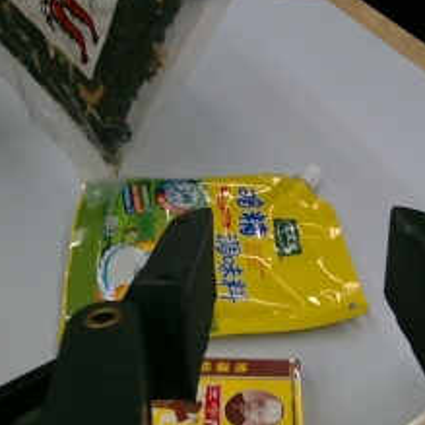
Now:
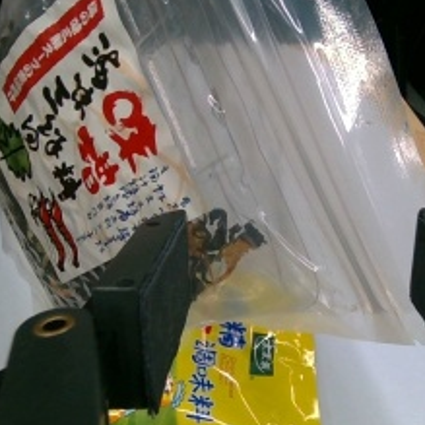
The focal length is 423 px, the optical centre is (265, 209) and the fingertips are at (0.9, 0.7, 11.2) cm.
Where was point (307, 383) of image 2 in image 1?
[339, 254]
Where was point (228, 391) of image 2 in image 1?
[258, 273]
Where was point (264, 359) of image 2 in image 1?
[290, 241]
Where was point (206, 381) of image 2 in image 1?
[235, 267]
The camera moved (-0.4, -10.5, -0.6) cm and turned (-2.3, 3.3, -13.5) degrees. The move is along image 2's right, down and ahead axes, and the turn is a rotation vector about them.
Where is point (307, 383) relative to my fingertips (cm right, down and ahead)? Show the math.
In image 1: (339, 254)
Lens distortion: small
Without the rotation = (339, 254) rotated by (2.3, -3.3, 13.5) degrees = (304, 250)
Disparity in y = 250 - 383 = -133 px
Pixels from centre = 250 - 209 = 41 px
Depth = (focal length * move down - pixels from centre * move ahead) / disparity = (423 * (-10.5) - 41 * (-0.6)) / (-133) = (-4441.5 - (-24.6)) / (-133) = -4416.9 / (-133) = 33.2 cm
Right of the camera = (x - centre x) * depth / focal length = (307 - 265) * 33.2 / 423 = 3.3 cm
Down from the camera = (y - centre y) * depth / focal length = (383 - 209) * 33.2 / 423 = 13.7 cm
Offset = (right, down, depth) - fingertips = (3.3, 13.7, 33.2) - (0.9, 0.7, 11.2) = (2.4, 13.0, 22.0) cm
Would closing now pinch that exact spot? no
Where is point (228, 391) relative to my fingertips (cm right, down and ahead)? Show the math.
In image 1: (258, 273)
Lens distortion: small
Without the rotation = (258, 273) rotated by (2.3, -3.3, 13.5) degrees = (221, 250)
Disparity in y = 250 - 391 = -141 px
Pixels from centre = 250 - 209 = 41 px
Depth = (focal length * move down - pixels from centre * move ahead) / disparity = (423 * (-10.5) - 41 * (-0.6)) / (-141) = (-4441.5 - (-24.6)) / (-141) = -4416.9 / (-141) = 31.3 cm
Right of the camera = (x - centre x) * depth / focal length = (228 - 265) * 31.3 / 423 = -2.7 cm
Down from the camera = (y - centre y) * depth / focal length = (391 - 209) * 31.3 / 423 = 13.5 cm
Offset = (right, down, depth) - fingertips = (-2.7, 13.5, 31.3) - (0.9, 0.7, 11.2) = (-3.6, 12.8, 20.1) cm
Would closing now pinch that exact spot? no
